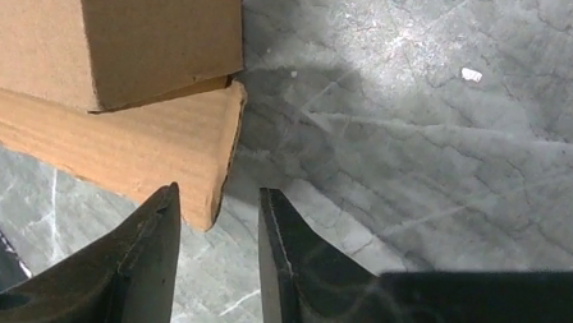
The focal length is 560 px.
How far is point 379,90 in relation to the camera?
139mm

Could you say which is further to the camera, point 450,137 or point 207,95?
point 207,95

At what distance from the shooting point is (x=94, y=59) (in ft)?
0.40

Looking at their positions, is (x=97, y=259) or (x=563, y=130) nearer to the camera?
(x=97, y=259)

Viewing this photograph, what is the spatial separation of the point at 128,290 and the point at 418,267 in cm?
9.0

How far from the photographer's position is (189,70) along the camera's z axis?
0.474 ft

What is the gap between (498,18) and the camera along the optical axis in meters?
0.12

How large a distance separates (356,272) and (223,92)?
0.303 feet

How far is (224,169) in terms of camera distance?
0.550 feet

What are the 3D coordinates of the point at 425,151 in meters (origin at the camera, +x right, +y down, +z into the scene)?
(0.033, -0.003, 0.137)

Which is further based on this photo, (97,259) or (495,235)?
(495,235)

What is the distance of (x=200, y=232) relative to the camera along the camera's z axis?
0.20m

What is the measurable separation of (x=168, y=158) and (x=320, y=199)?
0.188 ft

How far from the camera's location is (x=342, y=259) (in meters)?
0.09

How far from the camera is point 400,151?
14.1cm

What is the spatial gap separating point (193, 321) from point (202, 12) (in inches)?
5.23

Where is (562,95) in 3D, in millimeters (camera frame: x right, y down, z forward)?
(55, -13, 114)

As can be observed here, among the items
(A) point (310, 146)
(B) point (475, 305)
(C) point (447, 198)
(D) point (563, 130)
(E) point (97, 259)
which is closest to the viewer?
(B) point (475, 305)

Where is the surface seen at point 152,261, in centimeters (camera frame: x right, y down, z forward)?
(-2.5, 1.8, 10.2)

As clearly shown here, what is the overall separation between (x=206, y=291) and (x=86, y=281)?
134 millimetres

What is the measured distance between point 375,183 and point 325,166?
0.01 m

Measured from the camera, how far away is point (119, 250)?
0.10 m

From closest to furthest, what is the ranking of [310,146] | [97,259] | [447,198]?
[97,259] → [447,198] → [310,146]
